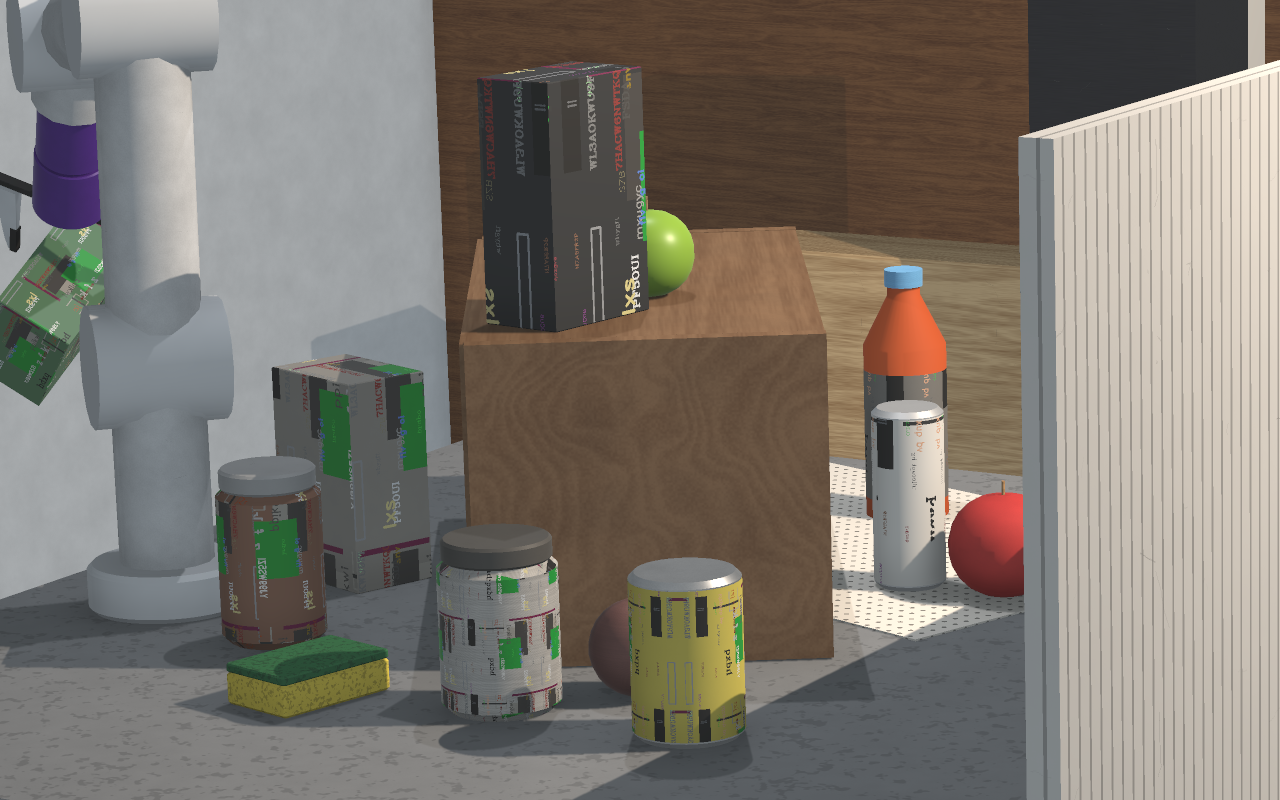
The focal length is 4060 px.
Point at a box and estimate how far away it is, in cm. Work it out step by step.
Location: (563, 195)
Opposite edges: (558, 64), (569, 328)
Span in pixels = sqrt((569 - 558)**2 + (328 - 64)**2) = 264 px
Actual span ~ 18.4 cm
Depth = focal length * actual span / span in pixels = 4060 * 18.4 / 264 = 283.0 cm
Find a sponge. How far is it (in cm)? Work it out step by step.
Location: (308, 676)
Opposite edges: (228, 698), (387, 655)
Span in pixels = sqrt((387 - 228)**2 + (698 - 655)**2) = 165 px
Actual span ~ 11.1 cm
Depth = focal length * actual span / span in pixels = 4060 * 11.1 / 165 = 273.1 cm
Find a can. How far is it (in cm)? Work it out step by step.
Location: (686, 652)
Opposite edges: (684, 558), (689, 748)
Span in pixels = sqrt((689 - 684)**2 + (748 - 558)**2) = 190 px
Actual span ~ 12.3 cm
Depth = focal length * actual span / span in pixels = 4060 * 12.3 / 190 = 262.8 cm
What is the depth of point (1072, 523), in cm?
210.6
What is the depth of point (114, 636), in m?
2.929
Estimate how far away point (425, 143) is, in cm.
652.8
